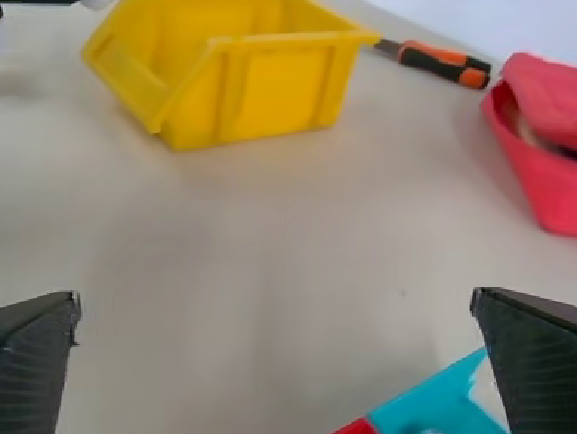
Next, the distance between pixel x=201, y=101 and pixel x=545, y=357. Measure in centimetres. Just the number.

31.7

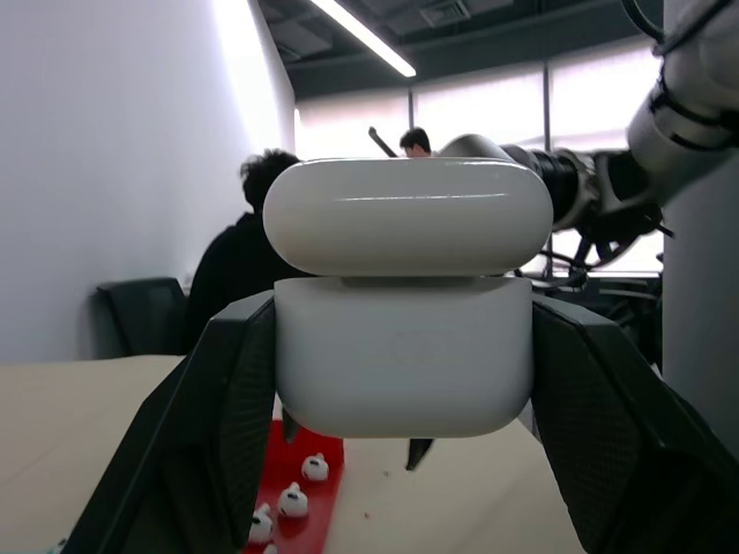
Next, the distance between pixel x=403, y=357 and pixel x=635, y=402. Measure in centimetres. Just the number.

3.8

